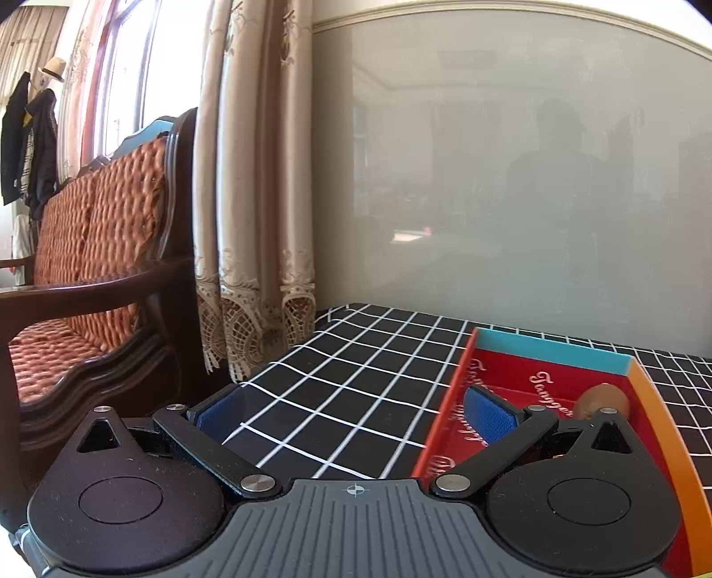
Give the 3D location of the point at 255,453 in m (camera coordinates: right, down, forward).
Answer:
(-0.070, 0.102, 0.209)

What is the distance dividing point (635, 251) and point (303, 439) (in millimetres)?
507

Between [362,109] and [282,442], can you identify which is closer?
[282,442]

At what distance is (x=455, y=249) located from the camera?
492mm

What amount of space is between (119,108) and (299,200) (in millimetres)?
1500

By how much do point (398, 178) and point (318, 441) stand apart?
42.0 centimetres

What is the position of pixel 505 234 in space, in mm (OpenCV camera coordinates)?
(223, -109, 452)

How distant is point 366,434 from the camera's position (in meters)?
0.236

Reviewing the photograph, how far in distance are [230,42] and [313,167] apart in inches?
11.09

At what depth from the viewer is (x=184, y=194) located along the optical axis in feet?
1.810

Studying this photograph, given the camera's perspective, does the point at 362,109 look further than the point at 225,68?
Yes

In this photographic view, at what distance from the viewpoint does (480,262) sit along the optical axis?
0.480m

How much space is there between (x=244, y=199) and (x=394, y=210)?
23.7 centimetres

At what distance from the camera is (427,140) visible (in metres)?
0.463

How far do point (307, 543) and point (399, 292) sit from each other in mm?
518

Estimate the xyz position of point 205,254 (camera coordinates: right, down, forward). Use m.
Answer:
(-0.240, -0.083, 0.489)

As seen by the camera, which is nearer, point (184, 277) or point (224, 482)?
point (224, 482)

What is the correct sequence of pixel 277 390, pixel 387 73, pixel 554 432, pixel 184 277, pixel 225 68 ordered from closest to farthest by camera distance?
pixel 554 432, pixel 277 390, pixel 225 68, pixel 387 73, pixel 184 277

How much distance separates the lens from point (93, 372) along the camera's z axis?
44.7cm

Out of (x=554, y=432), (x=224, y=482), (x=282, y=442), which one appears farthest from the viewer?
(x=282, y=442)

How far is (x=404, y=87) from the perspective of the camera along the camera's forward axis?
45.0 centimetres

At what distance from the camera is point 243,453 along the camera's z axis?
0.208 metres

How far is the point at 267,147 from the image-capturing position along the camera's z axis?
482mm
